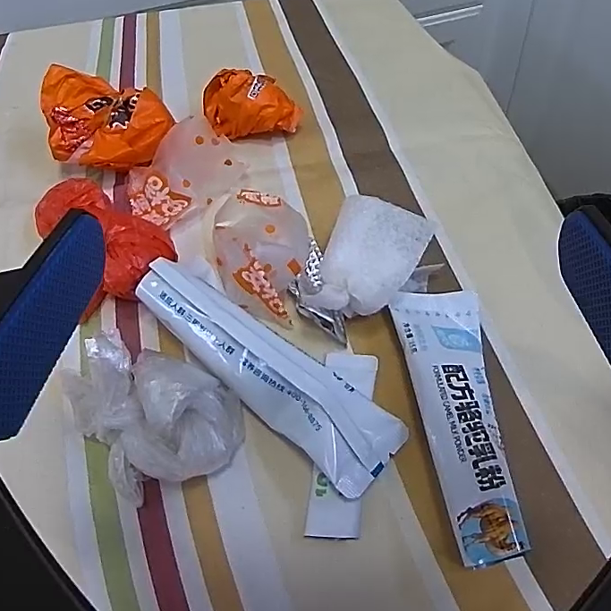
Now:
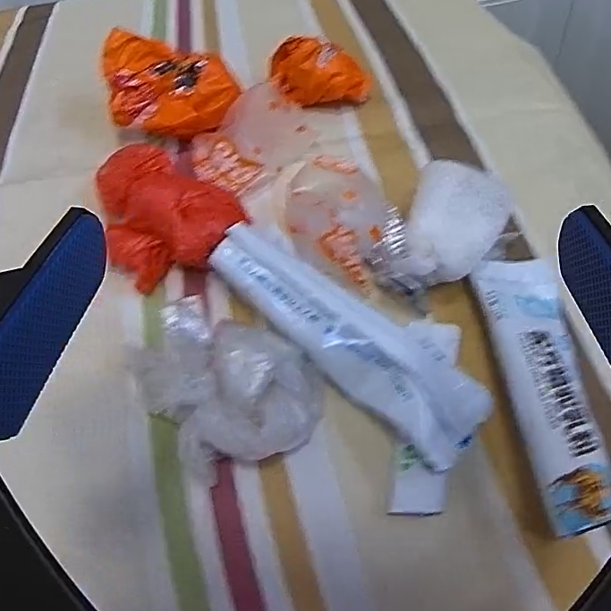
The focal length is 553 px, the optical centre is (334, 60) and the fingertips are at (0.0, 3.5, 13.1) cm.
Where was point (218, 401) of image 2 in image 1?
[140, 427]
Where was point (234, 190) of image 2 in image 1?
[165, 223]
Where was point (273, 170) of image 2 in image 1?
[203, 202]
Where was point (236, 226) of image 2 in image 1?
[158, 261]
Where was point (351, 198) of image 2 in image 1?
[272, 232]
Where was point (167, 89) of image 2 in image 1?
[103, 124]
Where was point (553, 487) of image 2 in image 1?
[460, 519]
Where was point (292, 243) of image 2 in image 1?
[217, 275]
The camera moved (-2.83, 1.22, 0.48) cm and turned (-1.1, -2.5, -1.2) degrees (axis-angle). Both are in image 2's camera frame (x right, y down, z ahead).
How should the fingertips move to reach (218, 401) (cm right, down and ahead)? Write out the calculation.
In image 1: (140, 427)
Lens distortion: too large to triangulate
Depth ≈ 17.0 cm
Right of the camera ≈ -4.2 cm
Down from the camera ≈ 12.4 cm
From the fingertips = (right, down, depth) - fingertips = (-4.2, 12.4, 17.0) - (0.0, 3.5, 13.1) = (-4.2, 8.9, 3.9) cm
Between the fingers? no
